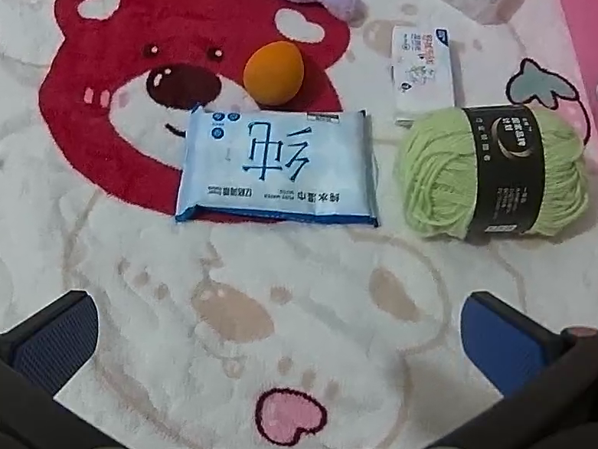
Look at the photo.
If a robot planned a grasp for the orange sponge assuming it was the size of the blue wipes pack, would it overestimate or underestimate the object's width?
Overestimate.
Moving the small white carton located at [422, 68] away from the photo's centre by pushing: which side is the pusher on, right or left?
Left.
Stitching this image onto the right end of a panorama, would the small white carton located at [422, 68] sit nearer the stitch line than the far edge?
No.
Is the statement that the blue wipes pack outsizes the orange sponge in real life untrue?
No.
